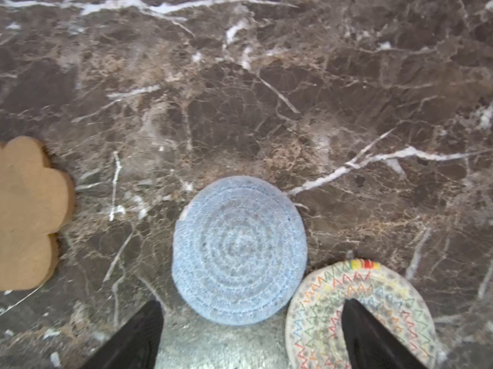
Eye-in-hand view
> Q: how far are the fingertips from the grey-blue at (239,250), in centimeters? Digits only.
7.9
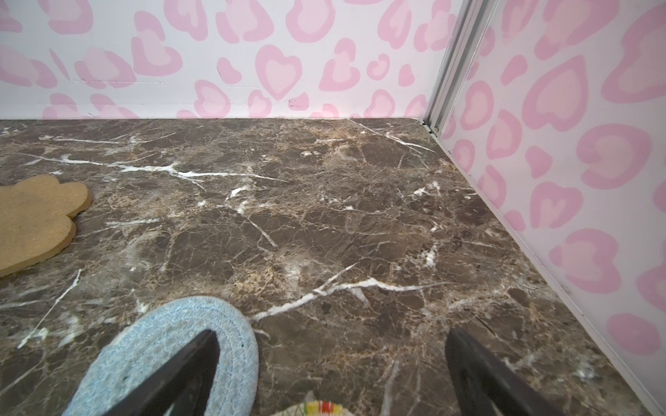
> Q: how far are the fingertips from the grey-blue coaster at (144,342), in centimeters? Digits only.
14.3
